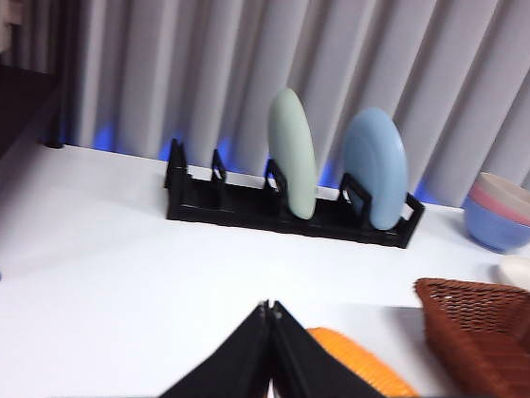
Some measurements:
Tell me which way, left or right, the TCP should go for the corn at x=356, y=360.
right

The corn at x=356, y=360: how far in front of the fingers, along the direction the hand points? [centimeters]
19.5

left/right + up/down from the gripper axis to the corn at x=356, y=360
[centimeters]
right by 7.5, down by 16.6

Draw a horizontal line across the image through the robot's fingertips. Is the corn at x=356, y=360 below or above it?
below

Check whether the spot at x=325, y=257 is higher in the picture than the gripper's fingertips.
yes

